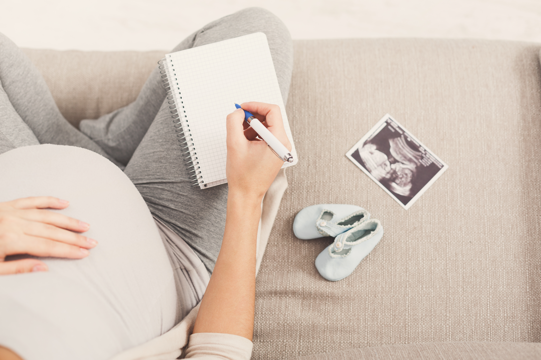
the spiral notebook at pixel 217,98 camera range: 0.549 metres
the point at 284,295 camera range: 0.617 metres
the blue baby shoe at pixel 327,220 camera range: 0.645 metres
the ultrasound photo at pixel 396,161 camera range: 0.673 metres
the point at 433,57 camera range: 0.707 metres
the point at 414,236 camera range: 0.633 metres
